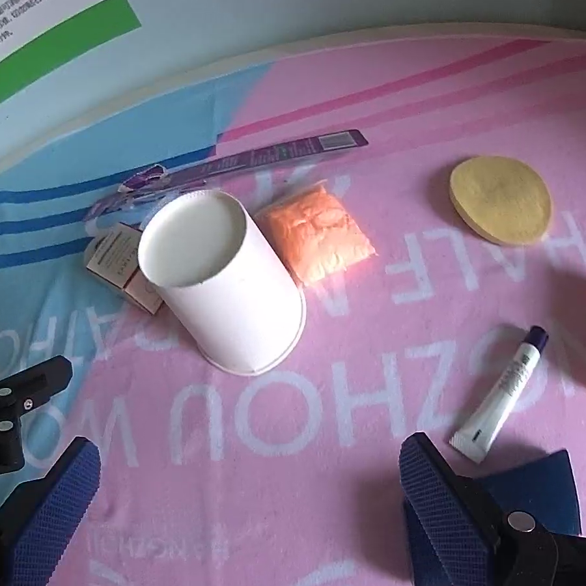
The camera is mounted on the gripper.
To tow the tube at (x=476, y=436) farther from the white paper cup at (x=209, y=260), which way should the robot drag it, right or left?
Right.

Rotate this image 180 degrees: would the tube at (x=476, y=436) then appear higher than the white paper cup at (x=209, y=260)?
Yes.

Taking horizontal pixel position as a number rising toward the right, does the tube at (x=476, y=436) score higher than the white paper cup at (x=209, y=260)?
Yes.

